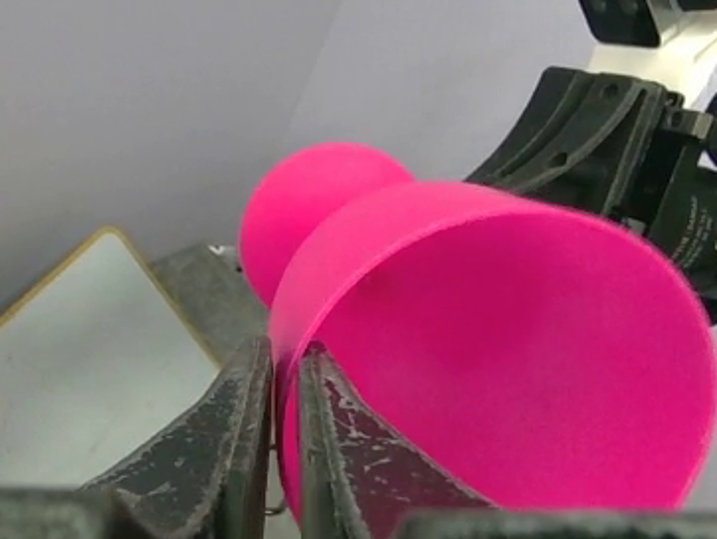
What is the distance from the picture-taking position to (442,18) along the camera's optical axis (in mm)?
817

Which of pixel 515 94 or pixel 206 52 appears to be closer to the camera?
pixel 206 52

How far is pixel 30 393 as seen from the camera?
2.020 feet

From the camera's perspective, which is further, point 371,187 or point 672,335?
point 371,187

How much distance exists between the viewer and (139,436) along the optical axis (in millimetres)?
711

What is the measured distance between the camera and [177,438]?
0.09 meters

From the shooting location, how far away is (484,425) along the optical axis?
197mm

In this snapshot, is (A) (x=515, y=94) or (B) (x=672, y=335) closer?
(B) (x=672, y=335)

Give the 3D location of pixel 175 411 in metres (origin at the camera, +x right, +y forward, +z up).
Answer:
(-0.180, 0.751, -0.139)

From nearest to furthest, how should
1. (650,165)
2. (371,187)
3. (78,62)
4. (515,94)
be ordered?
(371,187)
(650,165)
(78,62)
(515,94)

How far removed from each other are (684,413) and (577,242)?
0.04 meters

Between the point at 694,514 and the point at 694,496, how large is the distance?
2.938ft

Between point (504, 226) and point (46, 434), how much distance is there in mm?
539

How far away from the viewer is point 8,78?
577mm

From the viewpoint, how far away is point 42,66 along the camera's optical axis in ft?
1.95

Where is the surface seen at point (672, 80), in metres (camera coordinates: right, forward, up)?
(0.126, 0.321, 0.076)

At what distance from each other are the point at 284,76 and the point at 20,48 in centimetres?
36.7

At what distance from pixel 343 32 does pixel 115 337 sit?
0.43 m

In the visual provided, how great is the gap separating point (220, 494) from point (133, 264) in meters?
0.73

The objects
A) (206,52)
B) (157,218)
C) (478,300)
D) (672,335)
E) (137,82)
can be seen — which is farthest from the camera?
(157,218)

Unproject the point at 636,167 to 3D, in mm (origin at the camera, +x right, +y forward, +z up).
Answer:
(107, 310, 40)

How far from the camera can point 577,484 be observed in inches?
6.94

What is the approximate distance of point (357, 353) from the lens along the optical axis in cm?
21.4
